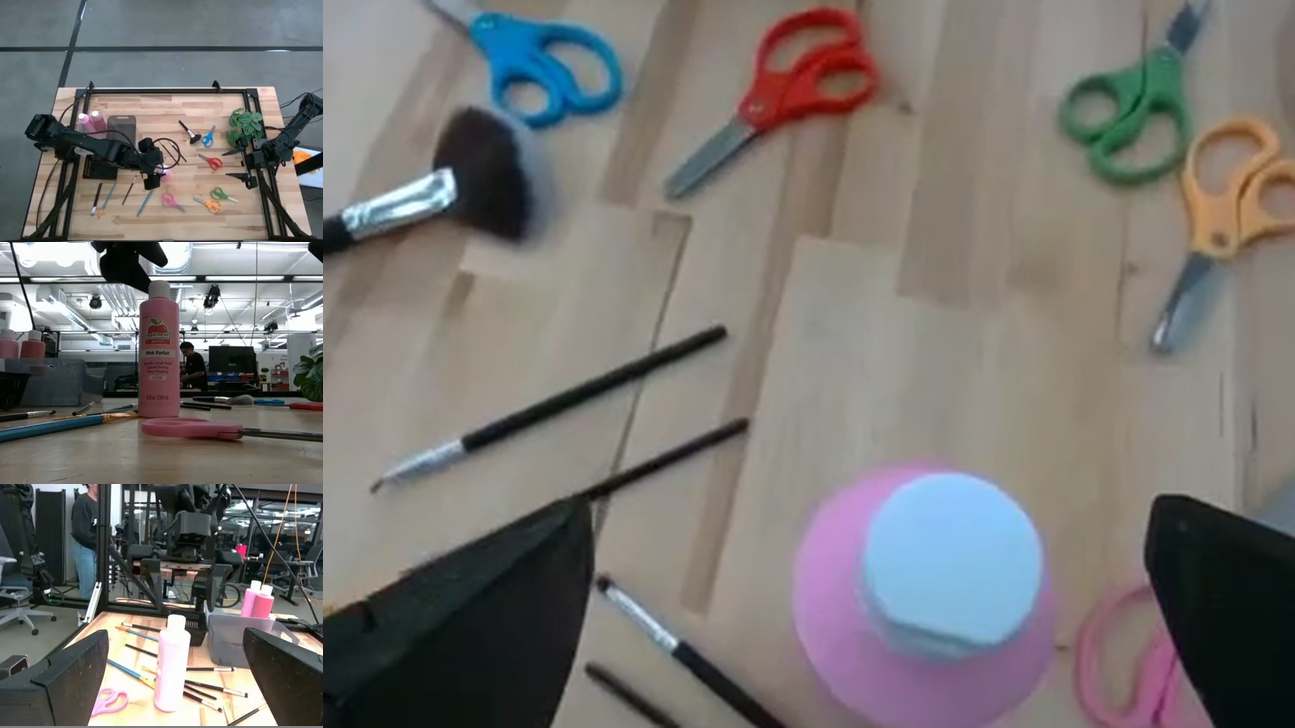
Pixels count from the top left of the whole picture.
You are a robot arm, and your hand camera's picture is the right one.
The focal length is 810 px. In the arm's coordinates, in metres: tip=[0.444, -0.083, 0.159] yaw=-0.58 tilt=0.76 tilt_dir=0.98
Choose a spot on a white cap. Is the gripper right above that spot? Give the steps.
White cap: pixel (952, 554)
Spot straight below the gripper: (865, 551)
Offset right in the picture ~ 0.013 m
Offset up in the picture ~ 0.000 m
Picture right, in the arm's axes = (cos(yaw), sin(yaw)) = (cos(-0.58), sin(-0.58)) = (0.836, -0.548)
Picture up, in the arm's axes = (-sin(yaw), cos(yaw)) = (0.548, 0.836)
Move = offset right * picture right + offset up * picture up = 0.013 * (0.836, -0.548) + 0.000 * (0.548, 0.836) = (0.011, -0.007) m
New position = tip + move = (0.444, -0.083) + (0.011, -0.007) = (0.455, -0.090) m
Distance to move = sqrt(0.011**2 + (-0.007)**2) = 0.013 m
Lined up (within 0.02 m)? 0.013 < 0.02, so yes
